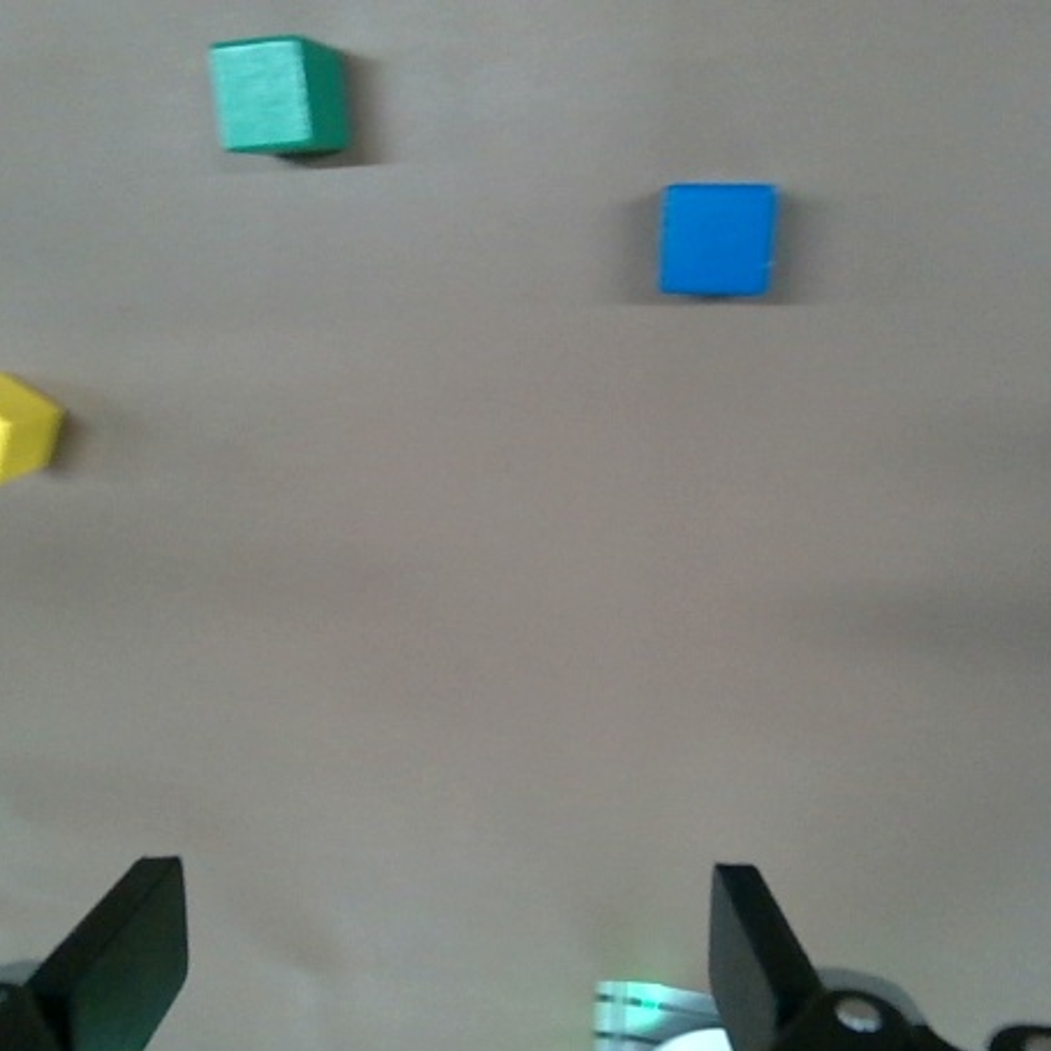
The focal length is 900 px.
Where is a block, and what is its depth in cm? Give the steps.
Location: (276, 86)
Edges: (215, 101), (345, 91)
Size in pixels = sqrt((345 - 215)**2 + (101 - 91)**2) = 130 px
Physical size ~ 6.6 cm
Distance = focal length * physical size / size in pixels = 900 * 6.6 / 130 = 45.7 cm
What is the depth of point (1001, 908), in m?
0.563
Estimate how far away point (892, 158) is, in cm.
43.0
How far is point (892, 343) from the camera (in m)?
0.460
